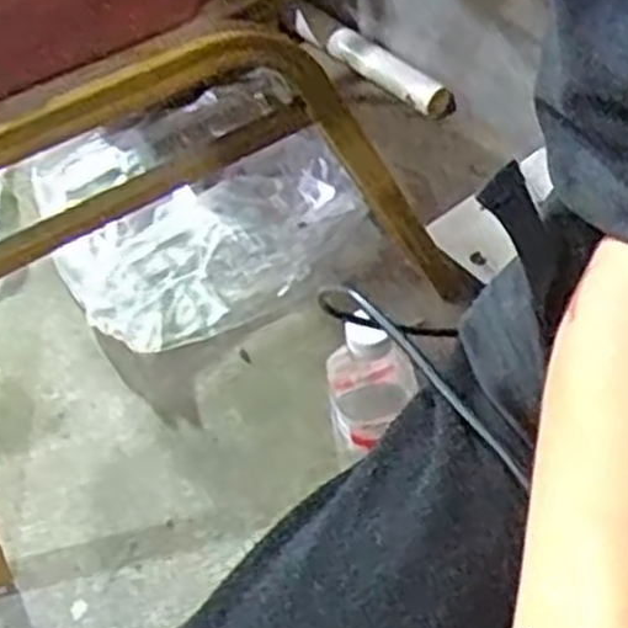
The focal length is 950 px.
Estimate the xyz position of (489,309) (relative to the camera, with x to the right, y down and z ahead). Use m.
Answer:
(0.069, -0.002, 0.371)

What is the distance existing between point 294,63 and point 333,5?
55.9cm

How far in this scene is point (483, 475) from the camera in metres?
0.296

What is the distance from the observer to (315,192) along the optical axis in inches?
42.08

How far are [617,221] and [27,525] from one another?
2.186 feet

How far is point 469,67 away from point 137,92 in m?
0.652

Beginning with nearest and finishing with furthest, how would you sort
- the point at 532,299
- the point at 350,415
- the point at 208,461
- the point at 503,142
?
the point at 532,299 → the point at 350,415 → the point at 208,461 → the point at 503,142

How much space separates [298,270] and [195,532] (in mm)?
310

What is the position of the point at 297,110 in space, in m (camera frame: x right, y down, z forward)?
(-0.011, -0.145, 0.687)

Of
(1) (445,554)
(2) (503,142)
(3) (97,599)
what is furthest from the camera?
(2) (503,142)

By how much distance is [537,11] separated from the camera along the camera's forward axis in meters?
0.956

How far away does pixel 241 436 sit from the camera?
2.926ft

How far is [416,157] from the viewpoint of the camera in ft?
3.676

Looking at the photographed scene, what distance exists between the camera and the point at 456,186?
1.116 metres

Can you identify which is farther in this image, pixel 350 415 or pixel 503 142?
pixel 503 142

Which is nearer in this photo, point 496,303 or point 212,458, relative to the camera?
point 496,303

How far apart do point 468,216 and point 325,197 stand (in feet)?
0.549

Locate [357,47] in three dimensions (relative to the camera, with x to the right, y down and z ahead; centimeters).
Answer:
(5.7, -33.7, 121.9)

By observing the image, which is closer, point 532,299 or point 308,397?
point 532,299

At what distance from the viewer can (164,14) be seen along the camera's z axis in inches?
22.95

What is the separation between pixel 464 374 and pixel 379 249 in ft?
2.325

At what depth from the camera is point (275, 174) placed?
3.546ft

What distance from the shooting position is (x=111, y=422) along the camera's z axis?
909 millimetres
